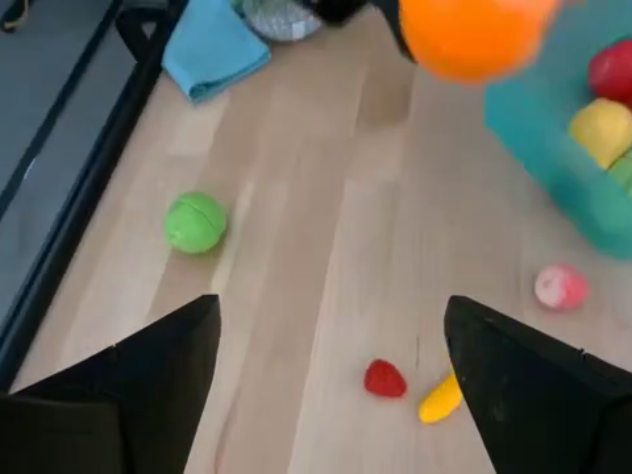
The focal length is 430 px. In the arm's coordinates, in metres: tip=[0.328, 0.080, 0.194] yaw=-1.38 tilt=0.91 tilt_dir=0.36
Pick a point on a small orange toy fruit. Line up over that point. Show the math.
Small orange toy fruit: at (474, 38)
Spot straight below the gripper: (375, 424)
Gap right in the picture ≈ 0.053 m
Gap up in the picture ≈ 0.097 m
Picture right, in the arm's axes = (cos(yaw), sin(yaw)) = (cos(-1.38), sin(-1.38)) = (0.190, -0.982)
Picture up, in the arm's axes = (-sin(yaw), cos(yaw)) = (0.982, 0.190)
Move = gap right × picture right + gap up × picture up = 0.053 × (0.190, -0.982) + 0.097 × (0.982, 0.190) = (0.105, -0.034) m
Goal = tip + move = (0.328, 0.080) + (0.105, -0.034) = (0.433, 0.046) m
Length of the move = √(0.105² + (-0.034)²) = 0.110 m
Lined up before the move (within 0.02 m)? 0.110 ≥ 0.02, so no
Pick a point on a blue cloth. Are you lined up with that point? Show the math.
Blue cloth: at (215, 53)
Spot straight below the gripper: (375, 424)
Gap right in the picture ≈ -0.138 m
Gap up in the picture ≈ 0.378 m
Picture right, in the arm's axes = (cos(yaw), sin(yaw)) = (cos(-1.38), sin(-1.38)) = (0.190, -0.982)
Picture up, in the arm's axes = (-sin(yaw), cos(yaw)) = (0.982, 0.190)
Move = gap right × picture right + gap up × picture up = -0.138 × (0.190, -0.982) + 0.378 × (0.982, 0.190) = (0.345, 0.207) m
Goal = tip + move = (0.328, 0.080) + (0.345, 0.207) = (0.673, 0.287) m
Length of the move = √(0.345² + 0.207²) = 0.402 m
Lined up (within 0.02 m)? 0.402 ≥ 0.02, so no
